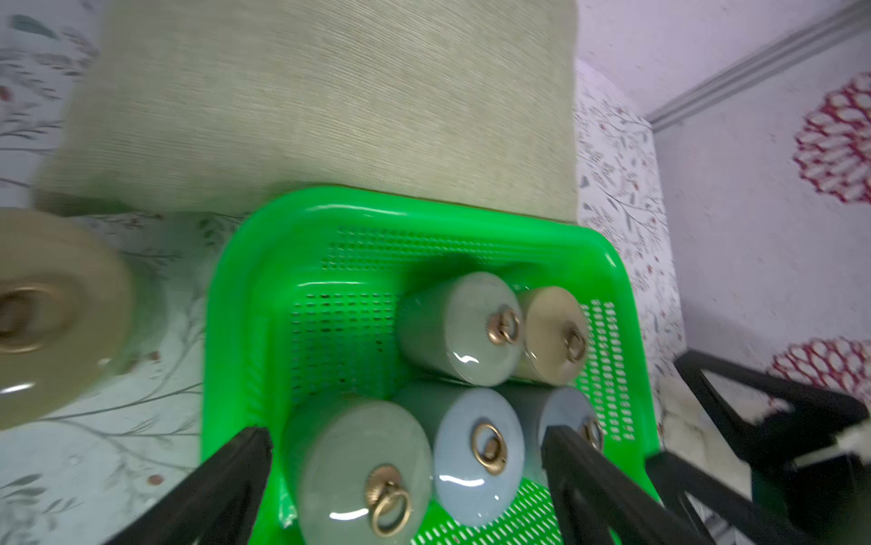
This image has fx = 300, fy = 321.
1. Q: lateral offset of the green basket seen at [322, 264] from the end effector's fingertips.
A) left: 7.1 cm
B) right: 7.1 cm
A)
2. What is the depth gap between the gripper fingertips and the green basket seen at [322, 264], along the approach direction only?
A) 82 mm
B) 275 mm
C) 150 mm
C)
